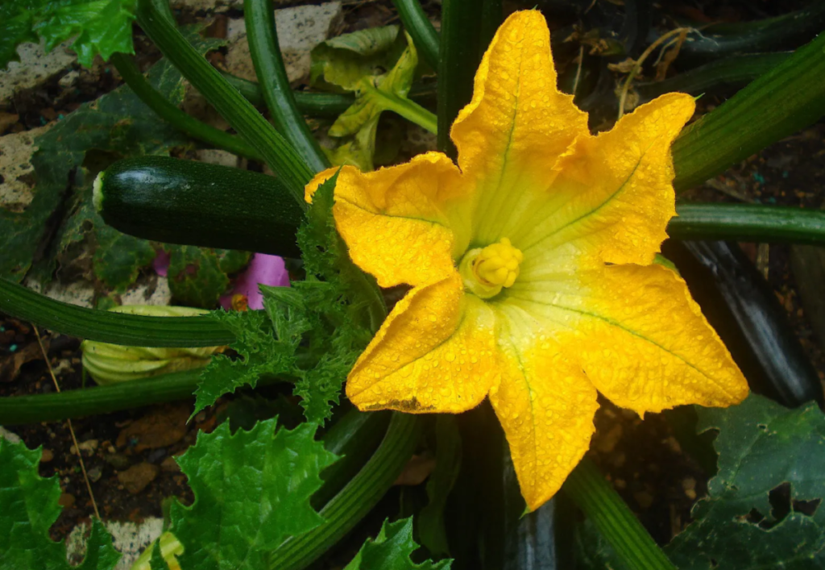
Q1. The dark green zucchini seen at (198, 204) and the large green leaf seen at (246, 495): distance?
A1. 0.176 meters

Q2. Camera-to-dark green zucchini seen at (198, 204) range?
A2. 0.546 meters

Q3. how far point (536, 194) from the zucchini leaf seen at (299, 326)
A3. 0.117 meters

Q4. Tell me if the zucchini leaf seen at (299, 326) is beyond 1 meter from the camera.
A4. no

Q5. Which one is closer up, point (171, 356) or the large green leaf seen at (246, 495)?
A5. the large green leaf seen at (246, 495)

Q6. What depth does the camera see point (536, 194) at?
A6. 0.474 meters

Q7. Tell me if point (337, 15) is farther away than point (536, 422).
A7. yes

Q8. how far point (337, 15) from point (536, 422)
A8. 0.383 meters

